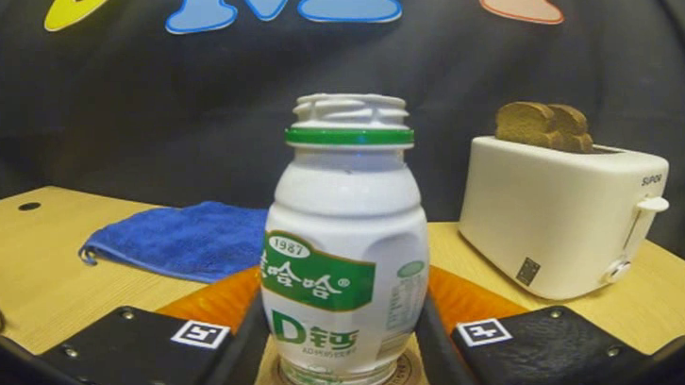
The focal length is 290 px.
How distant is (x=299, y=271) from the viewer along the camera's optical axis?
0.085 metres

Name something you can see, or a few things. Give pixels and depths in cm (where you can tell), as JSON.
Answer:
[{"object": "white toaster", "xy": [560, 215]}, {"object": "blue towel", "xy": [180, 241], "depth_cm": 27.2}, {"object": "upright water bottle", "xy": [345, 253]}]

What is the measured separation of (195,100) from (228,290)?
353mm

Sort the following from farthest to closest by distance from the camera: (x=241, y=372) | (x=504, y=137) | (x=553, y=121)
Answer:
(x=504, y=137), (x=553, y=121), (x=241, y=372)

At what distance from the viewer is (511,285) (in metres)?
0.243

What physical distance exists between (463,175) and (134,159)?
54.2cm

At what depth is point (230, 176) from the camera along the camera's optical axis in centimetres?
40.1

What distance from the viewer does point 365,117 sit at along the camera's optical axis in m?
0.083

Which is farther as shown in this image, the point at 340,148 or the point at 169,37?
the point at 169,37

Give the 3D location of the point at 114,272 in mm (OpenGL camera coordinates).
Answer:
(-240, -106, -216)

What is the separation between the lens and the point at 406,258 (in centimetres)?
8.8

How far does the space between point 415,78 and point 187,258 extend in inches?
14.56

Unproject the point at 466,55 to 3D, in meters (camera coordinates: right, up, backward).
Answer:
(0.181, 0.213, -0.327)

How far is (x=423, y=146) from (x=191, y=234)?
0.323 metres

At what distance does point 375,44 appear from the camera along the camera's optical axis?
32.7 cm

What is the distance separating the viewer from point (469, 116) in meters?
0.362

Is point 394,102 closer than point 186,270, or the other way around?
point 394,102

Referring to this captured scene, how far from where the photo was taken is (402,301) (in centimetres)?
9.3
